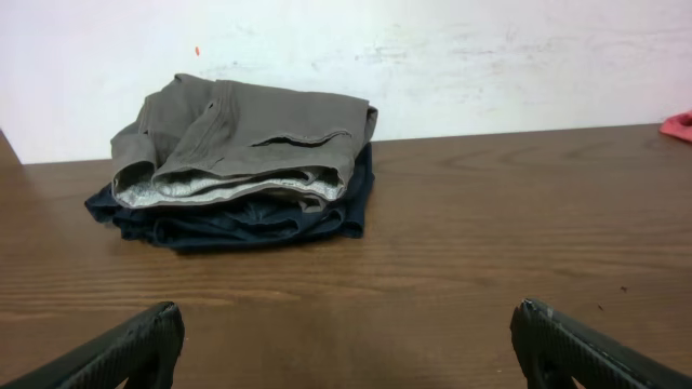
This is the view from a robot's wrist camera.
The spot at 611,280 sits 32 cm from the camera.
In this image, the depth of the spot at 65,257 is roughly 39 cm.
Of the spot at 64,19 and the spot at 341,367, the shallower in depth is the spot at 341,367.
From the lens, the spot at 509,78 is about 57 cm away.
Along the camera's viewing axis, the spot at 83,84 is 55 cm out.
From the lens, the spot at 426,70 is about 56 cm away.
